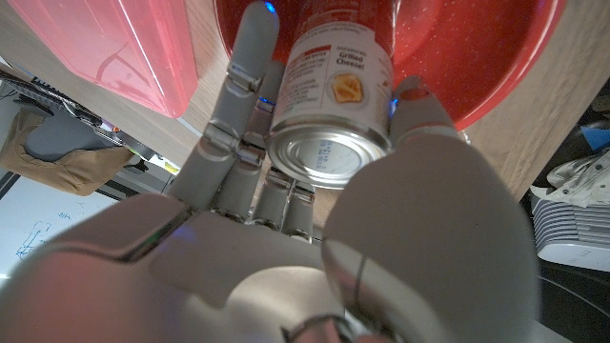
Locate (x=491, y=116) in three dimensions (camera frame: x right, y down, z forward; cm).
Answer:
(16.5, -4.8, 18.2)

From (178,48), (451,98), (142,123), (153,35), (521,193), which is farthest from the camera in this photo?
(142,123)

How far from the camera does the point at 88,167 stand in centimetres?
141.8

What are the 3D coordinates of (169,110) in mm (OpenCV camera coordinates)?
(-142, -66, 227)

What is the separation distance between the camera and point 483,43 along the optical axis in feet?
0.369

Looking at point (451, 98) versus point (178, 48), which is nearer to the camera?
point (451, 98)

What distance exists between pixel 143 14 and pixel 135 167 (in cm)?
164.2

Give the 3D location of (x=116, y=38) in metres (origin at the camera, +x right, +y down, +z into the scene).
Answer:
(-0.179, -0.124, 0.206)

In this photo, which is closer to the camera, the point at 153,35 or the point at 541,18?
the point at 541,18

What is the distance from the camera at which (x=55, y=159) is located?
4.274ft

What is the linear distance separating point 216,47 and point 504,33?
0.708ft

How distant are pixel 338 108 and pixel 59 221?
213.3cm

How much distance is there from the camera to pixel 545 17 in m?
0.078

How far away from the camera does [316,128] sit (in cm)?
8.7

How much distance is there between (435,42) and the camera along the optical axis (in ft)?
0.468

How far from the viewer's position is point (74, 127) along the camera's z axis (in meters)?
1.282

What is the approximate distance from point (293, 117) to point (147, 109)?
0.391 meters

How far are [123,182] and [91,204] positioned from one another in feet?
0.828

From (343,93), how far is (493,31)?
0.087 m

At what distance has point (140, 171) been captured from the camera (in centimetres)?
146.3

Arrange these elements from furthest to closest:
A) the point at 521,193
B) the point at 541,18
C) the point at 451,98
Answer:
the point at 521,193
the point at 451,98
the point at 541,18

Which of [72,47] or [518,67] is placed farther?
[72,47]

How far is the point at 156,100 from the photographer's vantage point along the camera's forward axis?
0.719 feet
